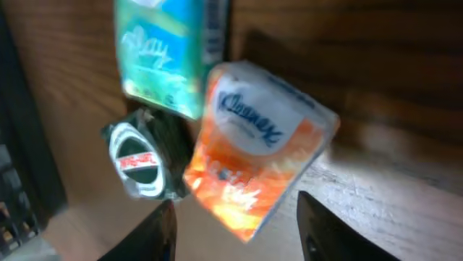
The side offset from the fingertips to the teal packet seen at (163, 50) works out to 0.03 meters left.
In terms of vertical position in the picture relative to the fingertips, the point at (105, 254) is further down.
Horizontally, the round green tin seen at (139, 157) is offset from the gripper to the left.
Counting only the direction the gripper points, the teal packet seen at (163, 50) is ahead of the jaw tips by 0.04 meters.
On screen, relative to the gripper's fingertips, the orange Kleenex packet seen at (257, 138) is higher.
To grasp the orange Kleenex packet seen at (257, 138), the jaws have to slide right.
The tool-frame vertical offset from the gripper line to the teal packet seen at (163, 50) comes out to 0.06 meters up.
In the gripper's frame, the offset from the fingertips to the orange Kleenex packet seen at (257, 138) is 0.01 meters right, 0.03 meters up and 0.01 meters forward.
